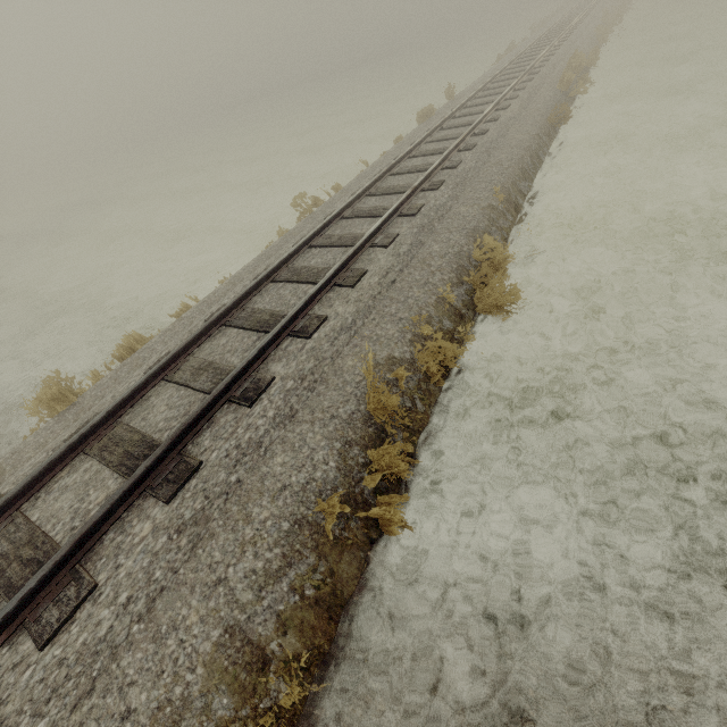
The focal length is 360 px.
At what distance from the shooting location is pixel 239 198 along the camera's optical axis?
18.1 m

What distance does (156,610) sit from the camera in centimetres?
331

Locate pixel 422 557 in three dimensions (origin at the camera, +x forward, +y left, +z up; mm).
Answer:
(3766, -606, -2006)

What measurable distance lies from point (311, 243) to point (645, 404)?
6699 mm

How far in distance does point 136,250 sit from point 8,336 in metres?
5.80

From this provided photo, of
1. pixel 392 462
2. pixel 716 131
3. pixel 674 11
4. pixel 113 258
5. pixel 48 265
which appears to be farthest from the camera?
pixel 674 11

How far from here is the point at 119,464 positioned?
4.52 meters

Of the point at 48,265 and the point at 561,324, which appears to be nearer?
the point at 561,324

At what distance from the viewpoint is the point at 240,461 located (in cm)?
422

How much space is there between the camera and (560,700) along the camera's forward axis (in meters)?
2.77

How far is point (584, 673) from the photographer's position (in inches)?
112

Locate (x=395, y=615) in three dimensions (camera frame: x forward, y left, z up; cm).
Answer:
(343, -31, -237)

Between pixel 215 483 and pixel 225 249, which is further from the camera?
pixel 225 249

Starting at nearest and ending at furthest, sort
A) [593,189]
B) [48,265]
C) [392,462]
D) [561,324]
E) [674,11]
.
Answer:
1. [392,462]
2. [561,324]
3. [593,189]
4. [48,265]
5. [674,11]

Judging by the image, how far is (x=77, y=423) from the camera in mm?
5516

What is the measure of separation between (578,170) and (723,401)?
9.06 meters

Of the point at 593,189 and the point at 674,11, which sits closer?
the point at 593,189

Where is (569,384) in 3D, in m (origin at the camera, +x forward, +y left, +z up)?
(5.01, -2.84, -0.29)

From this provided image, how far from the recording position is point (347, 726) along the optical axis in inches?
115

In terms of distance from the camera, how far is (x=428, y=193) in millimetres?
8750

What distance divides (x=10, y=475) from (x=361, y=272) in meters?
6.16

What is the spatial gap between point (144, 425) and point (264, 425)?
187cm
